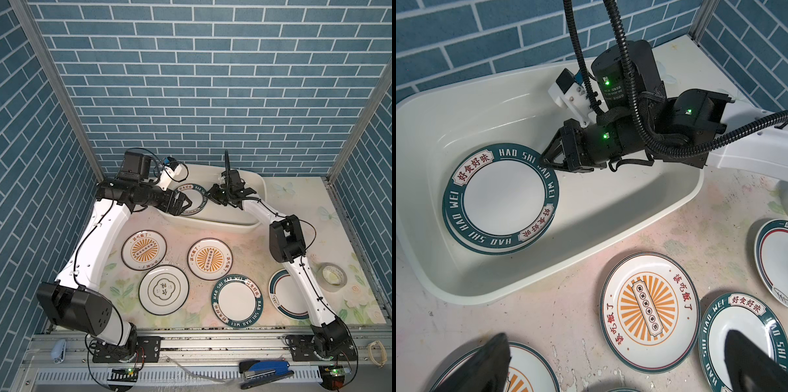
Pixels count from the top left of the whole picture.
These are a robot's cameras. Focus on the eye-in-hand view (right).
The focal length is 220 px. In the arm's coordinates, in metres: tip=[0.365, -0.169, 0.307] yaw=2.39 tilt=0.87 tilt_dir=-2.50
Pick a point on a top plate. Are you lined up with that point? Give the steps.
Top plate: pixel (504, 193)
Where the gripper would land if lowered straight down: (577, 319)
Error right in the picture ≈ -0.143 m
Error up in the picture ≈ 0.195 m
Picture right, in the arm's axes = (cos(yaw), sin(yaw)) = (cos(2.39), sin(2.39)) = (-0.731, 0.683)
Picture up, in the arm's axes = (-sin(yaw), cos(yaw)) = (-0.683, -0.731)
Move = error right * picture right + error up * picture up = -0.143 * (-0.731, 0.683) + 0.195 * (-0.683, -0.731) = (-0.029, -0.240) m
Target = tip + move = (0.365, -0.169) + (-0.029, -0.240) = (0.336, -0.409) m
Length of the move = sqrt((-0.029)^2 + (-0.240)^2) = 0.242 m
Lined up (within 0.02 m)? 0.242 >= 0.02, so no
